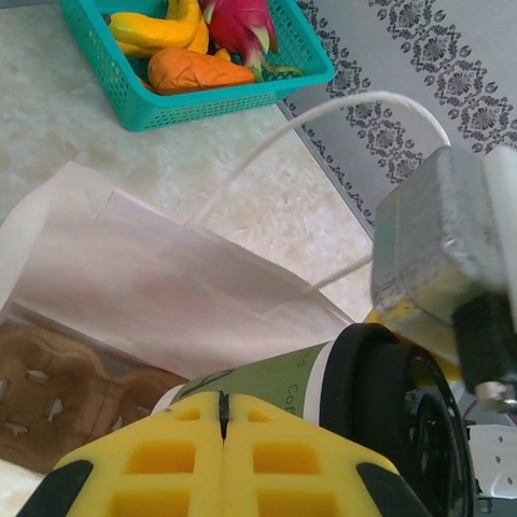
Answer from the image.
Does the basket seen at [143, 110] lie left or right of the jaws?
left

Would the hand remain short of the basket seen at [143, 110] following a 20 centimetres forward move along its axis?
yes

